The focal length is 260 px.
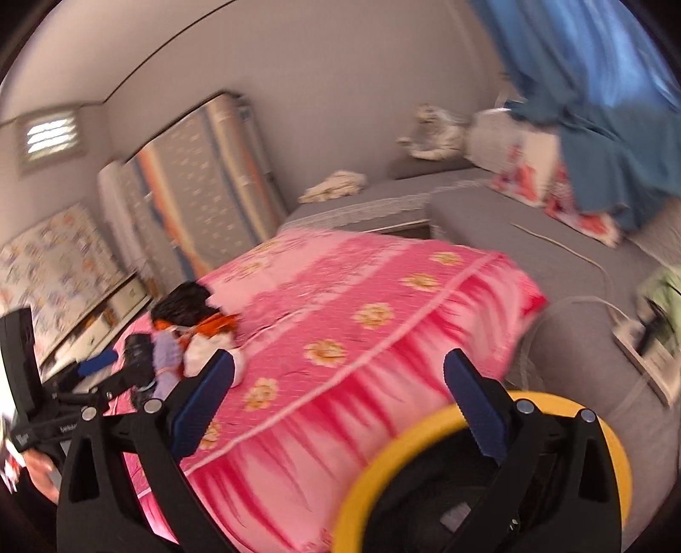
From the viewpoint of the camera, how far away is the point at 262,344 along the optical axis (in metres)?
0.365

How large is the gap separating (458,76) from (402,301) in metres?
2.556

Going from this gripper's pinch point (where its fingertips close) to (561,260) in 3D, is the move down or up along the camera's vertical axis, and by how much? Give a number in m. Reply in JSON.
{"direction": "up", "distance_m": 0.078}

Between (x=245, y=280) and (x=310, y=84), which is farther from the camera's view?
(x=310, y=84)

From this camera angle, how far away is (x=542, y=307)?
1.255ft

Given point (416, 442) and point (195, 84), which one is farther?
point (195, 84)

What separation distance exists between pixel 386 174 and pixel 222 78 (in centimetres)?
196.7

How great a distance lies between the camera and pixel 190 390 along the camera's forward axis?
0.081 m

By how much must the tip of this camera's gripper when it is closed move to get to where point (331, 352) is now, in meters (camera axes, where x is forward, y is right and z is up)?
(0.160, -0.011, -0.050)

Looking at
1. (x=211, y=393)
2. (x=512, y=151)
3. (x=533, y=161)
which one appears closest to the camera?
(x=211, y=393)

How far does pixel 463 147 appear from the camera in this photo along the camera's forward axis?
185.3 cm

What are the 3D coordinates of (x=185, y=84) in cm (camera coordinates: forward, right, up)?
(188.0, -167.8, 209.0)

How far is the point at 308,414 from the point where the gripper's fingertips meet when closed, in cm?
14.1

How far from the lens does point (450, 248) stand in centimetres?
43.7

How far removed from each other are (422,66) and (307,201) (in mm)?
1686

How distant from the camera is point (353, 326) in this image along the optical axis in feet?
1.053

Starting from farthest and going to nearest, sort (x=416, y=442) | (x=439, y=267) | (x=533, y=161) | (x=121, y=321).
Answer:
(x=121, y=321)
(x=533, y=161)
(x=439, y=267)
(x=416, y=442)

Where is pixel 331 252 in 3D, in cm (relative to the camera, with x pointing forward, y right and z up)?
(57.9, -1.9, 5.3)

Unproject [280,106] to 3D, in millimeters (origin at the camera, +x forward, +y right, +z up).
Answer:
(2035, -558, 1592)

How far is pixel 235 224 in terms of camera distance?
6.863ft

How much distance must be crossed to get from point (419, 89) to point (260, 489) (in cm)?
263.9

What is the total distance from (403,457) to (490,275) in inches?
11.68

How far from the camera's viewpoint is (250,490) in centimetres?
16.5

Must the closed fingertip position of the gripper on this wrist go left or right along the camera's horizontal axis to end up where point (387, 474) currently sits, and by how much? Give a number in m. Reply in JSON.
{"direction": "right", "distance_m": 0.041}

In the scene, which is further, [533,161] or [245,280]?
[533,161]

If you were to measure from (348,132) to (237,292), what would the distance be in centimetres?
207.6

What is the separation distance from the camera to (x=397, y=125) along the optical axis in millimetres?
2032
